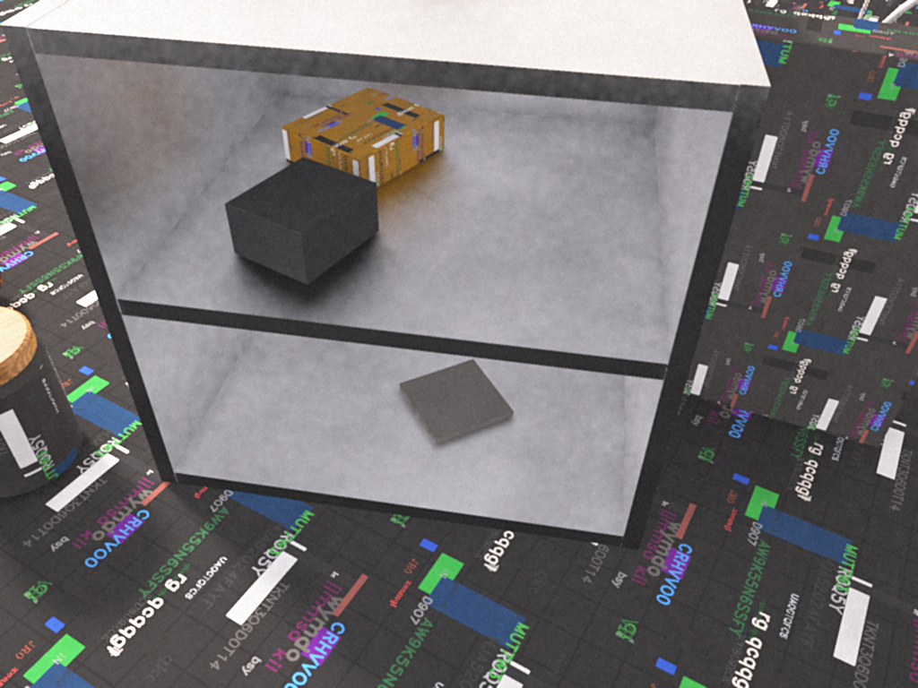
A string stretched from the box at (x=303, y=219) to the tile at (x=455, y=400) would measure twenty centimetres.
The point at (x=29, y=192) sits deeper in the scene than the box at (x=303, y=219), by thirty-nine centimetres.
Of the point at (x=250, y=289) and the tile at (x=455, y=400), the one with the larger depth is the tile at (x=455, y=400).
The camera is separated from the point at (x=631, y=563) by fifty centimetres.
